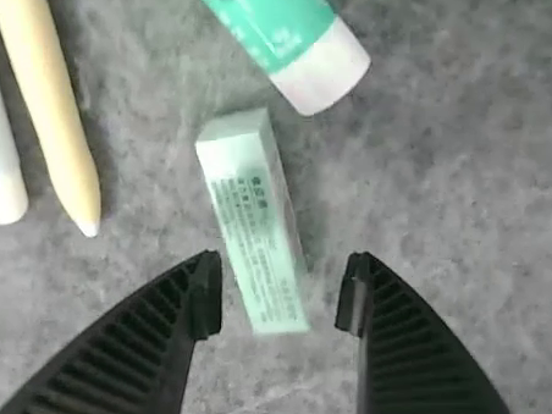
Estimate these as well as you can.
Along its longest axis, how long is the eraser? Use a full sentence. The estimated length of the eraser is 0.06 m.
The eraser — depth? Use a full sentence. The eraser is at a depth of 0.14 m.
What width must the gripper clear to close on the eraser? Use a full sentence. The eraser is approximately 0.02 m in width.
